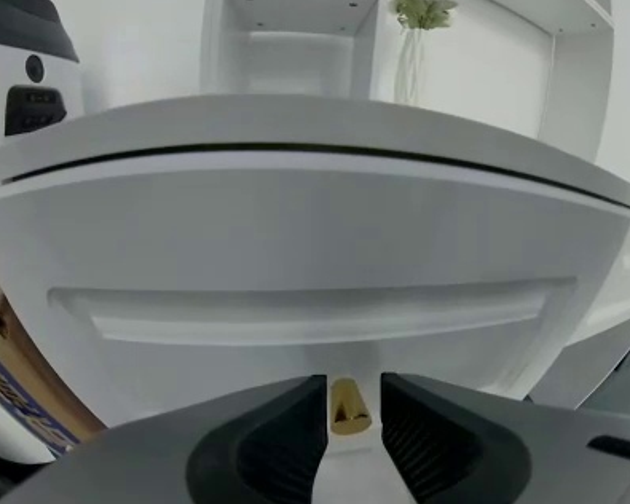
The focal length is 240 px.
Measured point to point, the small brass knob near [346, 405] and the drawer near [322, 255] are 3.3 inches apart.
Of the spot at pixel [335, 399] and the spot at pixel [169, 299], the more distant from the viewpoint is the spot at pixel [335, 399].
Comparing how far the small brass knob near [346, 405] and the drawer near [322, 255] are from the camera, the farther is the small brass knob.
The spot at pixel [228, 168] has a depth from the camera of 2.7 inches.
The spot at pixel [409, 220] lies at roughly 3.0 inches from the camera.
The 3D distance between the spot at pixel [335, 399] and the spot at pixel [409, 220] comes to 3.9 inches.
